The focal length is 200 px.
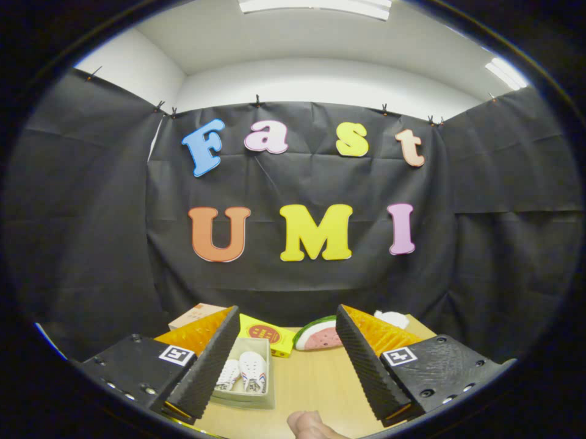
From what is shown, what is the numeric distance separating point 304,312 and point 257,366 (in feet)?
1.77

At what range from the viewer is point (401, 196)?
91.0cm

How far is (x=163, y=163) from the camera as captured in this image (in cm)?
86.2

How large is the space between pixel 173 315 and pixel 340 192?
1.20 meters

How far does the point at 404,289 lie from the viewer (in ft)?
2.94

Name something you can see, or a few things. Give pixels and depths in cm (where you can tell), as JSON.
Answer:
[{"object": "box", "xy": [246, 390]}, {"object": "table", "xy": [314, 390]}, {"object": "watermelon slice", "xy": [317, 336], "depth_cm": 58.8}, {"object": "yellow packet", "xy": [268, 335], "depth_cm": 61.1}, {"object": "tan carton", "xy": [191, 315], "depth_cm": 63.1}]

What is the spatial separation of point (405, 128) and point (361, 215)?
26.94 inches

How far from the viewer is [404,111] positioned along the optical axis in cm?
89.9

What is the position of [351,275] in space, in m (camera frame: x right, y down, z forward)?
(0.287, 0.312, 0.896)

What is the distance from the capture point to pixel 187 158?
917mm

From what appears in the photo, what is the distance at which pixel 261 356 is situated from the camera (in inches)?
17.26

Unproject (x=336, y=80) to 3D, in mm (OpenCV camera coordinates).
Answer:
(271, -1033, 923)

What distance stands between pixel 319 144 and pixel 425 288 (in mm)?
1087

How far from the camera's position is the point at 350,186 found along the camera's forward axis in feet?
3.00

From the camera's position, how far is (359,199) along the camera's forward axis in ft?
3.00
